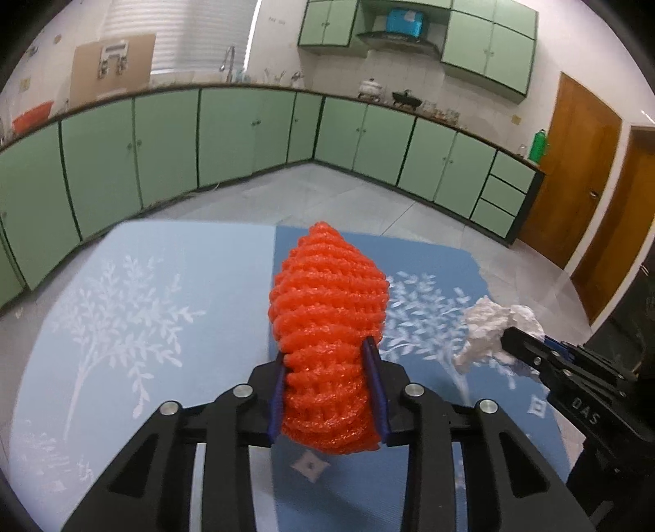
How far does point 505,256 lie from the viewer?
63.88 inches

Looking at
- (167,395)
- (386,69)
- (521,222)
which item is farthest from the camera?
(386,69)

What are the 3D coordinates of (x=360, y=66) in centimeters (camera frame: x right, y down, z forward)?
(35.1, -232.3, 200.3)

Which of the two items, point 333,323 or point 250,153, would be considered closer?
point 333,323

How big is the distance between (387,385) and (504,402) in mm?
202

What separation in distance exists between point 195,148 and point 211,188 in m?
0.36

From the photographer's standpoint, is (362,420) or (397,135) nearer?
(362,420)

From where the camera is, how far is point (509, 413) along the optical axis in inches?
6.59

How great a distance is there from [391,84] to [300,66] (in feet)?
3.36

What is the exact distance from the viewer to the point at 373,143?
6.573 feet

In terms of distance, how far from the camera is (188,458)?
51 mm

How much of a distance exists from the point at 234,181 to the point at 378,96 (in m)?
1.62

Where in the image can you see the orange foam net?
[328, 327]

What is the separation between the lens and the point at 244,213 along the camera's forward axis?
1378 millimetres

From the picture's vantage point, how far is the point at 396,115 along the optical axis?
175.3cm

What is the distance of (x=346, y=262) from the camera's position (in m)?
0.12

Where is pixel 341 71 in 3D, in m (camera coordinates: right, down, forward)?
(0.154, -2.352, 2.121)

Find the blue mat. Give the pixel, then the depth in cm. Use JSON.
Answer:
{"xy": [164, 311], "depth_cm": 19.6}

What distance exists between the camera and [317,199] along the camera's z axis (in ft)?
5.51
